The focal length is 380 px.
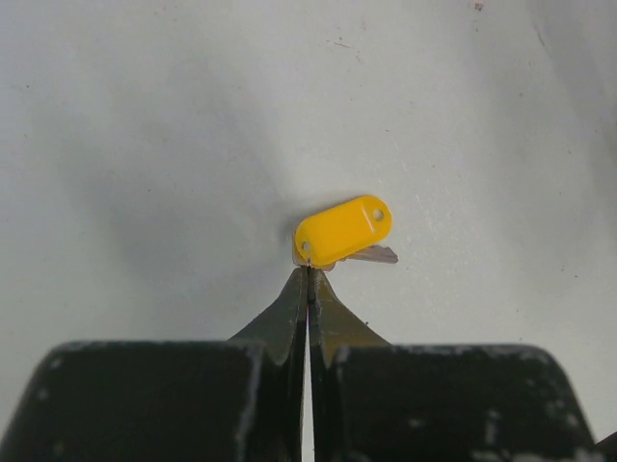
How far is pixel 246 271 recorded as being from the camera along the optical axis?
16.7cm

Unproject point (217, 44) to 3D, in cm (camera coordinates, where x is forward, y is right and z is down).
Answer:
(15.7, -4.0, -8.0)

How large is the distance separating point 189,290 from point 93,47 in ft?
0.346

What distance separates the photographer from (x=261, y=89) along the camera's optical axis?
0.162 metres

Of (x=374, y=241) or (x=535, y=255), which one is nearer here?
(x=374, y=241)

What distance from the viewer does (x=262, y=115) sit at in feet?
0.534

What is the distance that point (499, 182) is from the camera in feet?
0.610

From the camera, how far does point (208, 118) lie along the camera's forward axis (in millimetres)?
159

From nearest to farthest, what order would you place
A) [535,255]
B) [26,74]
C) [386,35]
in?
[26,74] < [386,35] < [535,255]

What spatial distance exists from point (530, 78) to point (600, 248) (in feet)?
0.322

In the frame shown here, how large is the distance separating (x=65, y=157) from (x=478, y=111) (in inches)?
7.27

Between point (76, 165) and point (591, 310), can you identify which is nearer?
point (76, 165)

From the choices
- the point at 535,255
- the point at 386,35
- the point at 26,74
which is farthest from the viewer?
the point at 535,255

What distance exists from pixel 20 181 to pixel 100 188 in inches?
1.16

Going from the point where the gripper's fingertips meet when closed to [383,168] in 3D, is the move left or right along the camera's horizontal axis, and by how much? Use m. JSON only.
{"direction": "right", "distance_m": 0.035}

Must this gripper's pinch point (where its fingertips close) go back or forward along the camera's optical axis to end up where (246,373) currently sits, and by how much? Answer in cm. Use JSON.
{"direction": "back", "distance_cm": 11.5}

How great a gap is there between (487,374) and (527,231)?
18.5cm

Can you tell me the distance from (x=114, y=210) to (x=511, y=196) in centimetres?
18.5

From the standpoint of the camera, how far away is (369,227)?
16.7 centimetres

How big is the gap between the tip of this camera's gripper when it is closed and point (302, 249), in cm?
1.9

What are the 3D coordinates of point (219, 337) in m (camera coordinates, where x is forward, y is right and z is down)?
(0.167, -0.041, 0.046)

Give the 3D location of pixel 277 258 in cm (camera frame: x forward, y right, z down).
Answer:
(16.9, -1.6, 1.1)

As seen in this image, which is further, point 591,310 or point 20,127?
point 591,310

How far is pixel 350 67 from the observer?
168mm

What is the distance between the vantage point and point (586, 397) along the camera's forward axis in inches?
8.16

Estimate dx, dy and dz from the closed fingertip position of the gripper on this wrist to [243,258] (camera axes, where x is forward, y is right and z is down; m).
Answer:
(0.017, -0.028, -0.007)

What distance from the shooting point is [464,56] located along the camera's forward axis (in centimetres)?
17.7
